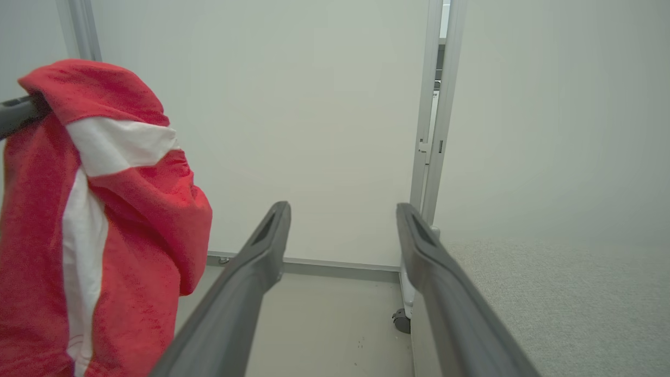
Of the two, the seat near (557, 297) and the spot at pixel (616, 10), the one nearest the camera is the seat near (557, 297).
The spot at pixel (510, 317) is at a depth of 34 cm.
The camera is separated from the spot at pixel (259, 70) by 74 cm.
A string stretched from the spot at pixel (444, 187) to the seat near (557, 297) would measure 44 cm.
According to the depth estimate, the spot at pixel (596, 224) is 74 cm from the camera.
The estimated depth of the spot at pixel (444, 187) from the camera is 77 cm.
